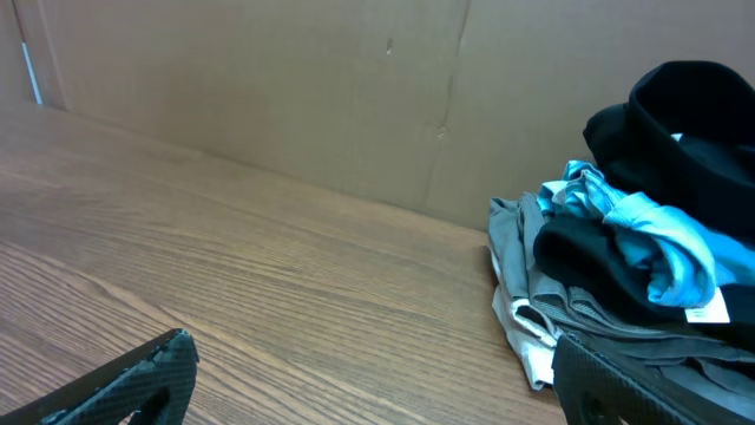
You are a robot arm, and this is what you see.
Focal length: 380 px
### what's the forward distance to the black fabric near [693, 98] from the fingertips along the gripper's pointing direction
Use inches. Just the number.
10.8

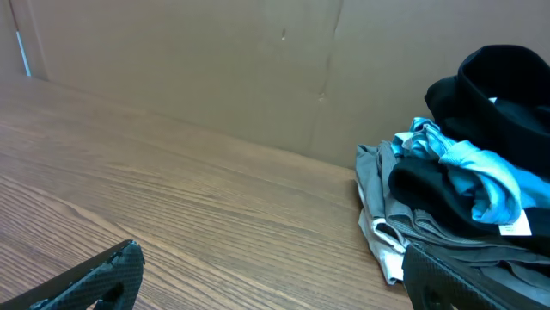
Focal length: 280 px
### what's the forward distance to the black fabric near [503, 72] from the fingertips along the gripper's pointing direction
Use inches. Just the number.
10.8

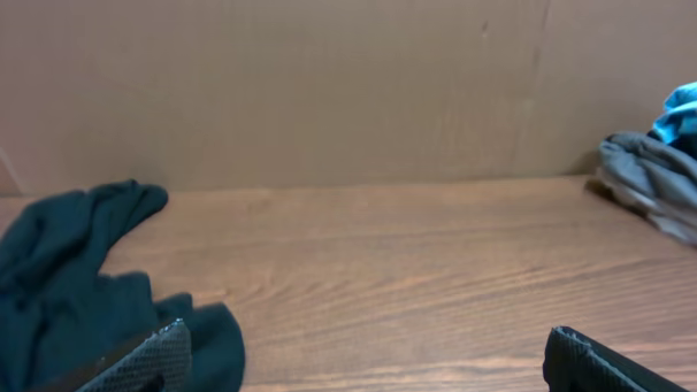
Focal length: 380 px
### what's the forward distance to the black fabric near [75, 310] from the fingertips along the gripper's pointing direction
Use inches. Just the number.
7.3

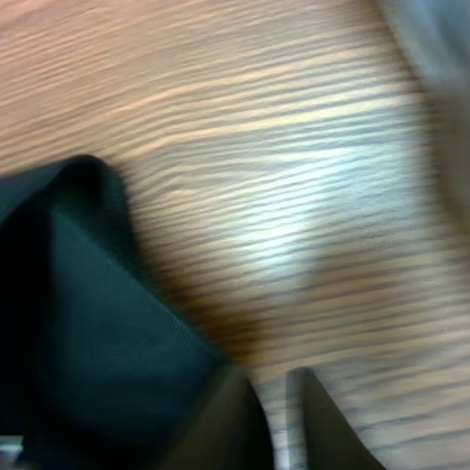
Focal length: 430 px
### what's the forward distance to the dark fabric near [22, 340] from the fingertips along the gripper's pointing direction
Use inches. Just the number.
3.1

